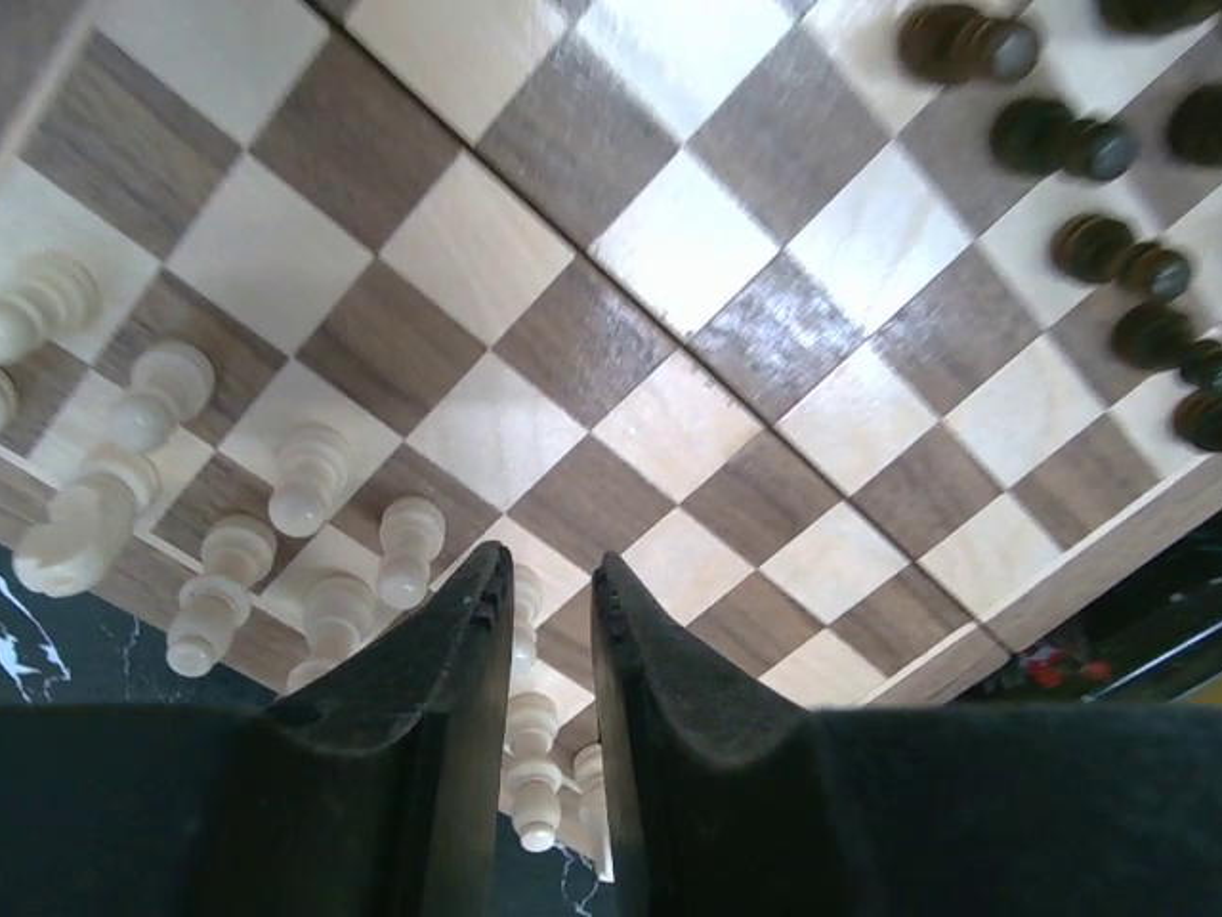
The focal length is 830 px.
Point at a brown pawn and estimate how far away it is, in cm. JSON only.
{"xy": [1096, 249], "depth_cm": 17.1}
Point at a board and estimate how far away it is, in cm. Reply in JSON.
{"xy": [608, 247], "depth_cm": 17.0}
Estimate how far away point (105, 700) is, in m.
0.254
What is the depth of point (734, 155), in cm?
16.3
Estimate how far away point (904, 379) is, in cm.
19.1
